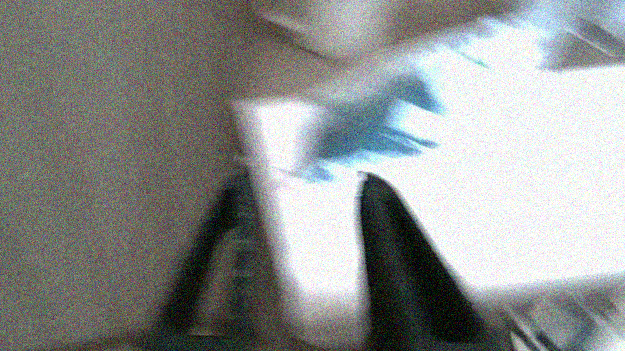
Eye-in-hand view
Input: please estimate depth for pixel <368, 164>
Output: Pixel <368, 164> sits about 0.426 metres away.
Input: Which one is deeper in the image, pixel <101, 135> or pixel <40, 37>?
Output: It's pixel <101, 135>.
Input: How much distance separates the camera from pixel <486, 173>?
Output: Roughly 0.434 metres.
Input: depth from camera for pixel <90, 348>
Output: Approximately 1.117 metres.
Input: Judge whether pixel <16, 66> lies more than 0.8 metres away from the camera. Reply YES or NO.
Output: NO
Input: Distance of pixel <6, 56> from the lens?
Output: Pixel <6, 56> sits about 0.556 metres away.
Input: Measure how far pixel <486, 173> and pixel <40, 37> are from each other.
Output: I'd say 0.492 metres.
